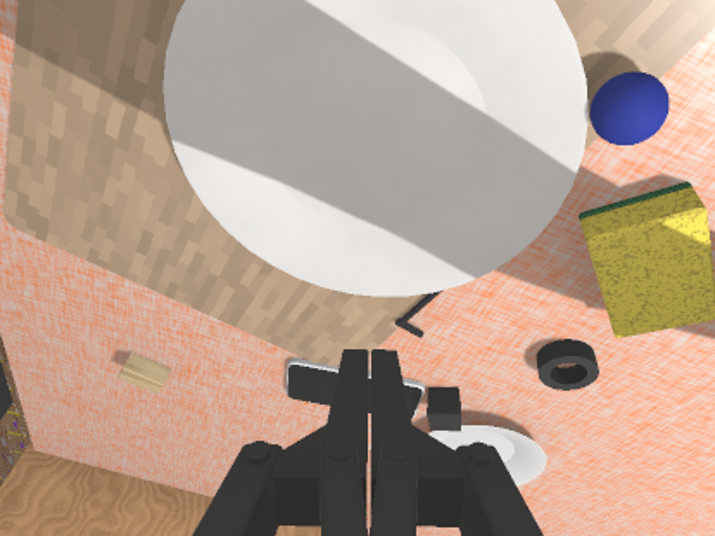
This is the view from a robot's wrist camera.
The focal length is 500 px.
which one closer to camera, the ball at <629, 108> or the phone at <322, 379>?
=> the ball
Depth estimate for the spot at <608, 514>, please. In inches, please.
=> 26.1 inches
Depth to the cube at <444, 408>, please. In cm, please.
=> 50.1 centimetres
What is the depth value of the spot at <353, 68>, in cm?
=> 30.1 centimetres
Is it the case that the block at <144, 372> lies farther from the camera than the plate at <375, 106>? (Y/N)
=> Y
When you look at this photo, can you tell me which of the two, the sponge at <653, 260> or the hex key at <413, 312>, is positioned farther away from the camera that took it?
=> the hex key
